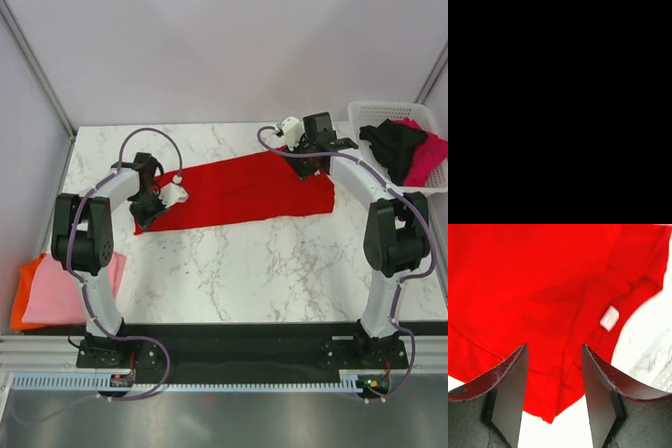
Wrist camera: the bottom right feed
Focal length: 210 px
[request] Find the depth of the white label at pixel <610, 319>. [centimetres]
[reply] Looks like 27 cm.
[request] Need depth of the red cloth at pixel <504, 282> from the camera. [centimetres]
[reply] I'd estimate 23 cm.
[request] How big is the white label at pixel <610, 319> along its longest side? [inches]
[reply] I'd say 1 in.
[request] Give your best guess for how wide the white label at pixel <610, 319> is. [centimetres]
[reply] About 2 cm.
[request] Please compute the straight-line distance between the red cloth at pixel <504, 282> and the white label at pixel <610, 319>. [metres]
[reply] About 0.14 m.
